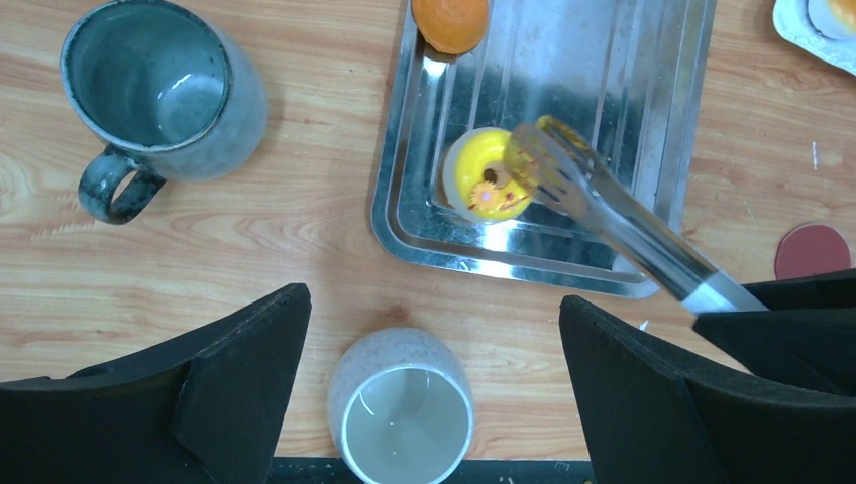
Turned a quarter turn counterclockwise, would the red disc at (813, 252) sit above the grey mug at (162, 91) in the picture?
yes
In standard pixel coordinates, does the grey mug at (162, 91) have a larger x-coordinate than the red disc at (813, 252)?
no
